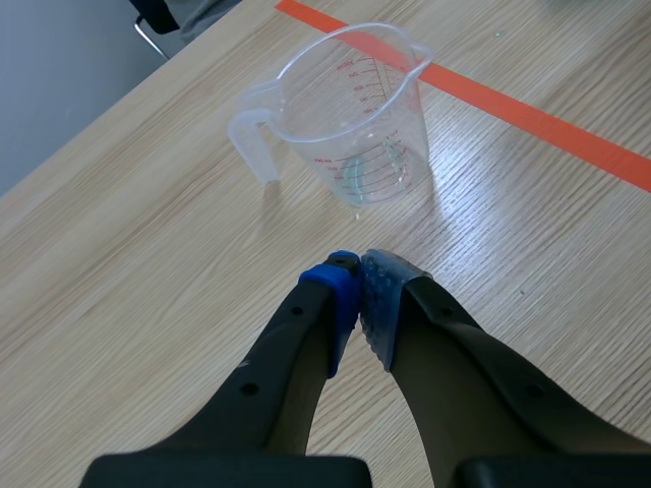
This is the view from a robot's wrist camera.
The image puts the point at (320, 227) at a depth of 0.29 meters.
The point at (471, 192) lies at roughly 0.26 meters from the camera.
Of the point at (61, 107) and the point at (1, 387), nearest the camera position is the point at (1, 387).
From where the picture was taken, the point at (53, 390) is about 0.30 meters away.
The camera's distance to the point at (230, 272) comes out to 0.30 meters.
The distance from the camera to the point at (106, 355) is 0.30 meters.
As the crow flies, the point at (320, 227) to the point at (1, 387) is 0.29 meters.
